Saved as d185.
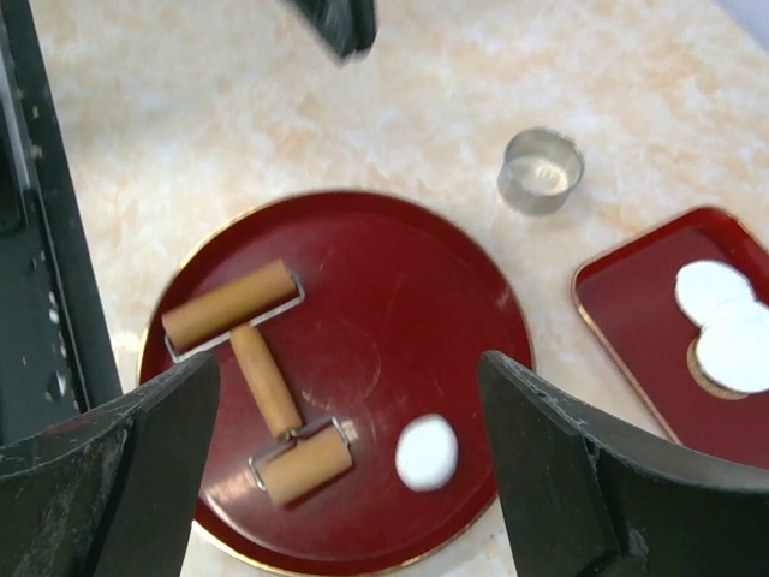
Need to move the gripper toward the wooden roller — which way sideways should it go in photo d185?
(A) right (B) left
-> (B)
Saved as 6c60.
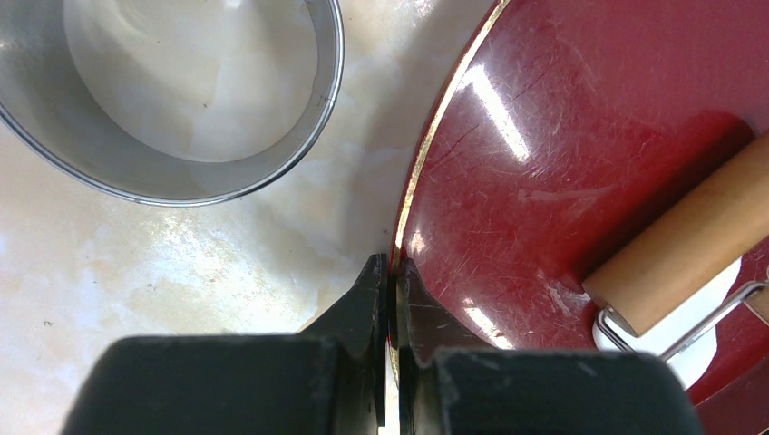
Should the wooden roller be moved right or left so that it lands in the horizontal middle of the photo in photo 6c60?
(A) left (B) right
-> (A)
